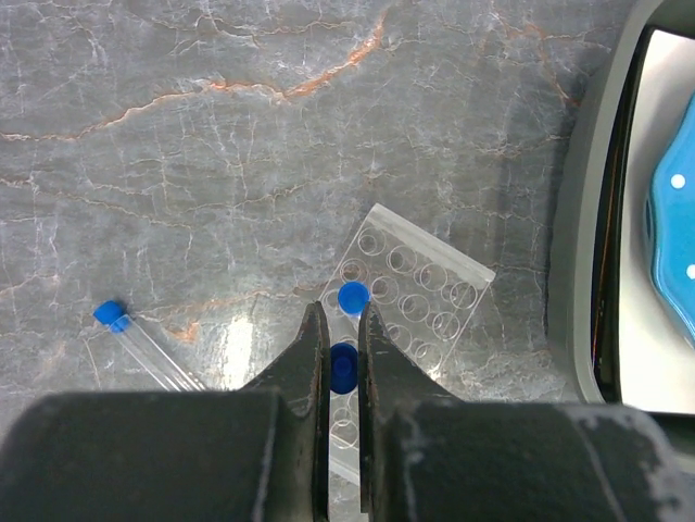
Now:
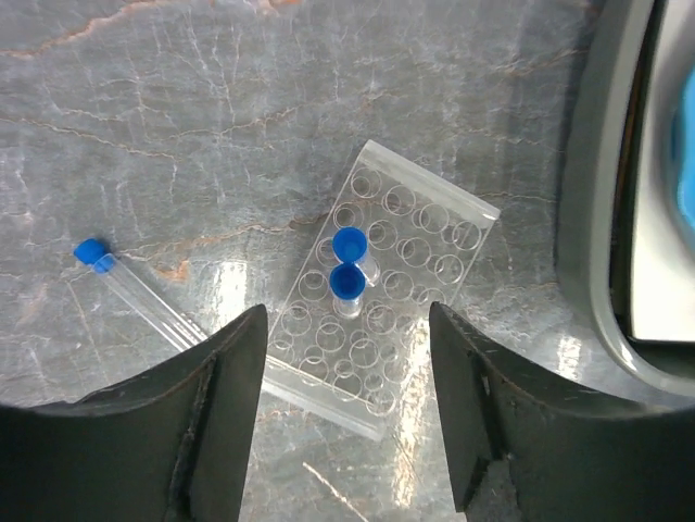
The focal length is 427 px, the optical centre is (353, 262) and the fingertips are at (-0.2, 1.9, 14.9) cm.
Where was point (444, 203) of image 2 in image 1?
[443, 264]
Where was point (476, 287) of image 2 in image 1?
[470, 353]
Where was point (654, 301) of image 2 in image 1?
[641, 369]
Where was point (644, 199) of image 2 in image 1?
[626, 273]
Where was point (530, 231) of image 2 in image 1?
[521, 300]
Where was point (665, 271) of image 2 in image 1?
[650, 341]
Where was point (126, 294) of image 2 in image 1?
[138, 353]
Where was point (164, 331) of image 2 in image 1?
[170, 389]
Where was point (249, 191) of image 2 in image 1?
[257, 259]
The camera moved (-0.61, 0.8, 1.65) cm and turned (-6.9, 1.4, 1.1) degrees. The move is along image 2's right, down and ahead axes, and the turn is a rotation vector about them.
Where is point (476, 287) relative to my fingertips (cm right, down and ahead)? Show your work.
In image 1: (470, 353)
Lens distortion: small
Without the rotation = (470, 353) rotated by (6.9, -1.4, -1.1) degrees = (458, 298)
Disparity in x = 458 - 476 = -18 px
Pixels from centre = 458 - 353 = 105 px
Depth = (focal length * move right - pixels from centre * move ahead) / disparity = (427 * (-0.61) - 105 * 1.65) / (-18) = (-260.47 - 173.25) / (-18) = -433.72 / (-18) = 24.1 cm
Right of the camera = (x - centre x) * depth / focal length = (476 - 353) * 24.1 / 427 = 6.9 cm
Down from the camera = (y - centre y) * depth / focal length = (287 - 262) * 24.1 / 427 = 1.4 cm
Offset = (right, down, depth) - fingertips = (6.9, 1.4, 24.1) - (-0.2, 1.9, 14.9) = (7.1, -0.5, 9.2) cm
Between the fingers? no
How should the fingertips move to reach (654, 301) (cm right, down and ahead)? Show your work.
In image 1: (641, 369)
Lens distortion: small
Without the rotation = (641, 369) rotated by (6.9, -1.4, -1.1) degrees = (622, 309)
Disparity in x = 622 - 654 = -32 px
Pixels from centre = 622 - 353 = 269 px
Depth = (focal length * move right - pixels from centre * move ahead) / disparity = (427 * (-0.61) - 269 * 1.65) / (-32) = (-260.47 - 443.85) / (-32) = -704.32 / (-32) = 22.0 cm
Right of the camera: about 15.7 cm
Down from the camera: about 2.0 cm
Offset = (right, down, depth) - fingertips = (15.7, 2.0, 22.0) - (-0.2, 1.9, 14.9) = (15.9, 0.1, 7.1) cm
Between the fingers? no
